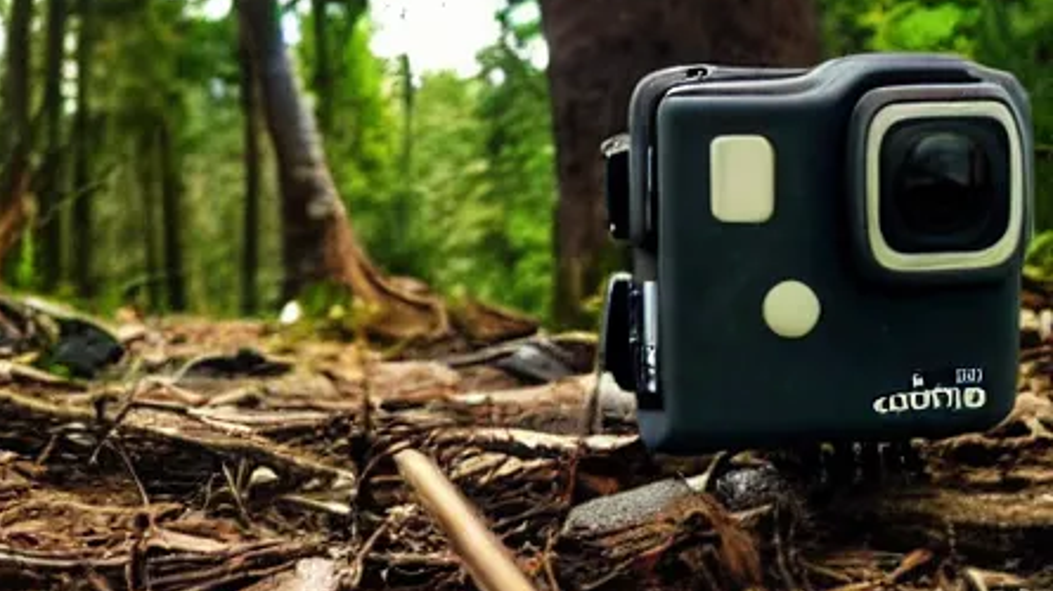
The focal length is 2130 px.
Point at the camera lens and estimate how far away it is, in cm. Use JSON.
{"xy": [945, 185], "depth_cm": 33.5}
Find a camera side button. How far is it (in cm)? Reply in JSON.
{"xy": [741, 178], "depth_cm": 33.7}
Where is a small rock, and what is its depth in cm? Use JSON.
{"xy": [625, 509], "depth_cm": 37.4}
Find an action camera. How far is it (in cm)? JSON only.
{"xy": [819, 249], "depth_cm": 33.7}
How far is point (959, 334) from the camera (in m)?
0.34
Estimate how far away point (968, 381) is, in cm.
34.8
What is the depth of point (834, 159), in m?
0.34
